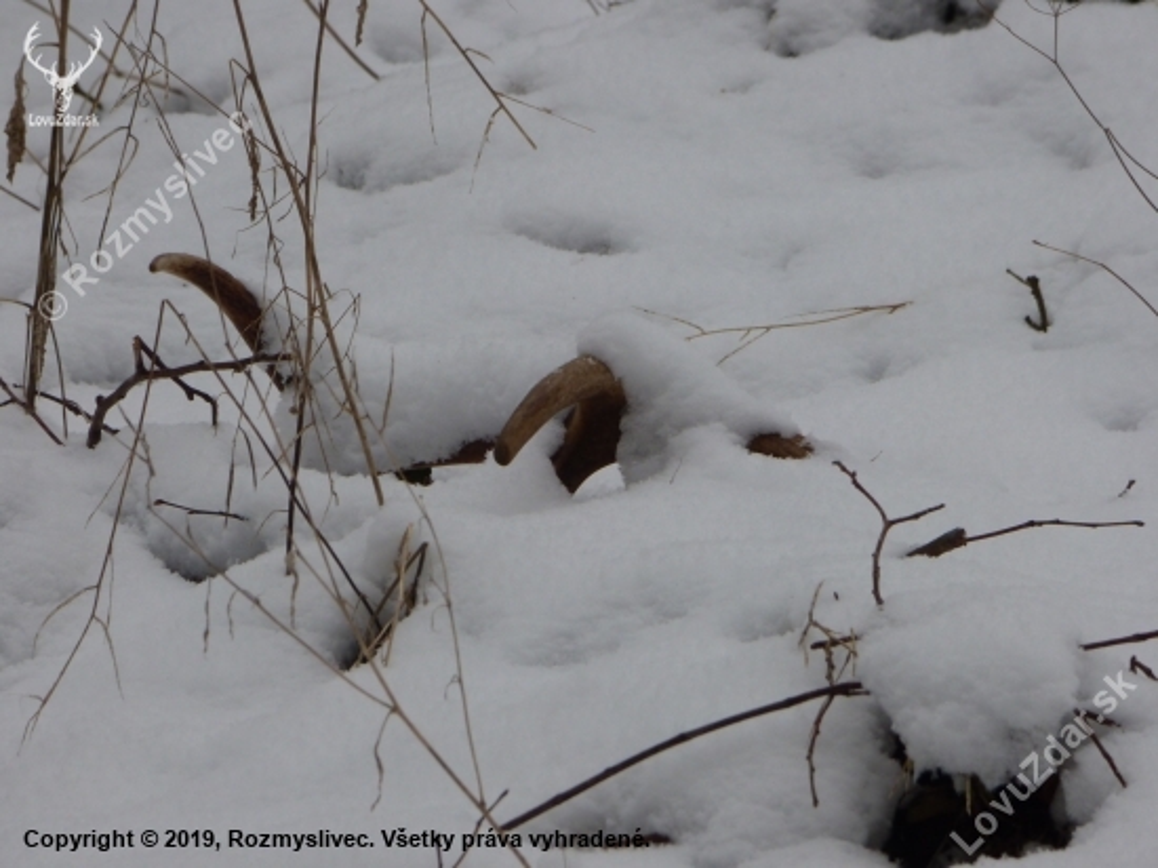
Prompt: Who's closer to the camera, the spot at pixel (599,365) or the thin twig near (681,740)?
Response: the thin twig near (681,740)

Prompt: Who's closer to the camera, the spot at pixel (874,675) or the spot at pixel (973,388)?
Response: the spot at pixel (874,675)

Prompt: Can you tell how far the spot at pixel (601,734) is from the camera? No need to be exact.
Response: about 1.6 m

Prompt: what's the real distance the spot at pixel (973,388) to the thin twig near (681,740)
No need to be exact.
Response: about 0.9 m

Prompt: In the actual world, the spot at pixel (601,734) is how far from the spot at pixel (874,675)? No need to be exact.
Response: about 0.3 m

